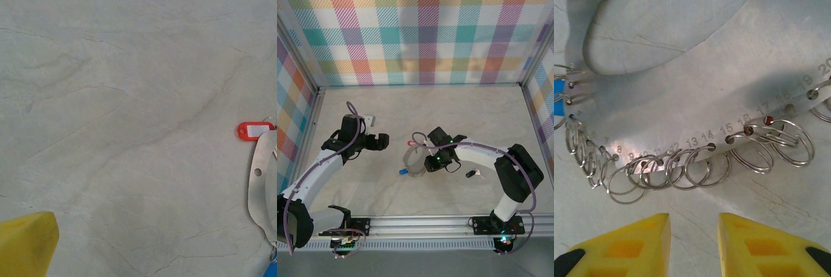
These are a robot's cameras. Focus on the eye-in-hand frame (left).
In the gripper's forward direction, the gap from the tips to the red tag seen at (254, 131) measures 18.5 cm.
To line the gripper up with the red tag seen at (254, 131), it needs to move 9.7 cm right.
